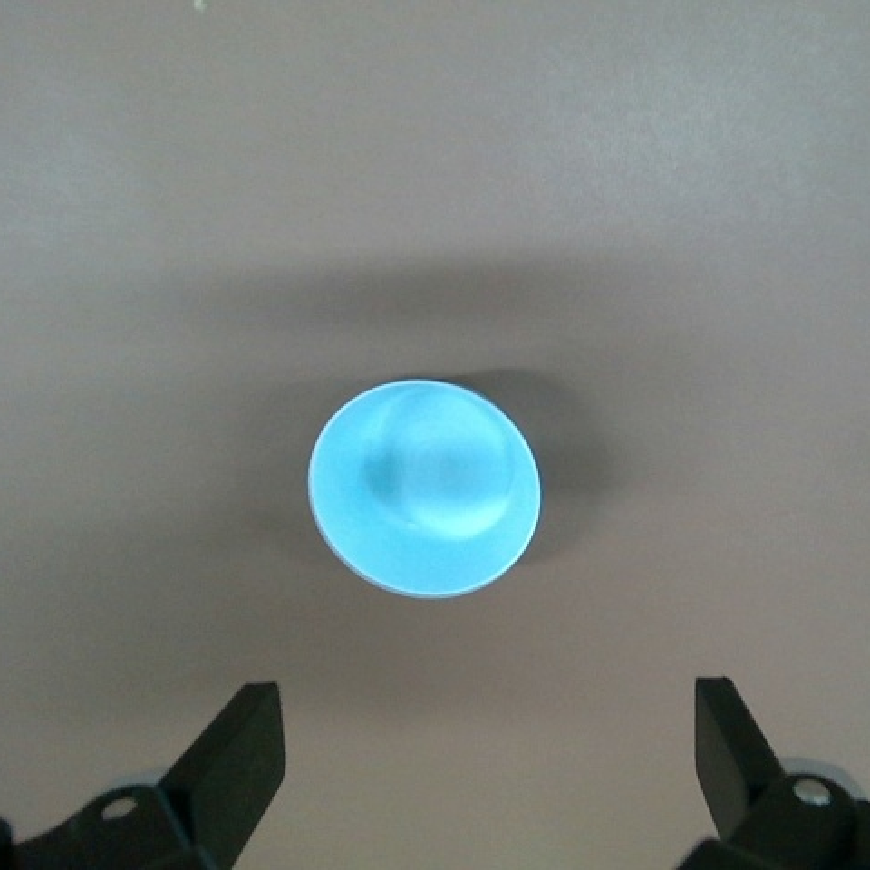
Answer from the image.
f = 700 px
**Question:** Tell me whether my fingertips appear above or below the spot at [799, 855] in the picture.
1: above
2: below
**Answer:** 1

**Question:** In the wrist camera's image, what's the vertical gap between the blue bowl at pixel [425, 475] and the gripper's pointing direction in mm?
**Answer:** Up 10 mm.

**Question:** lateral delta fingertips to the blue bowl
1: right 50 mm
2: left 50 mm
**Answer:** 2

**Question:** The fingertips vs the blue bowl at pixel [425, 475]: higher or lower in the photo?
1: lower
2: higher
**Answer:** 1

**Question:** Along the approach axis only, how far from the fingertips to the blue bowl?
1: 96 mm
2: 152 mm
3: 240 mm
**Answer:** 3

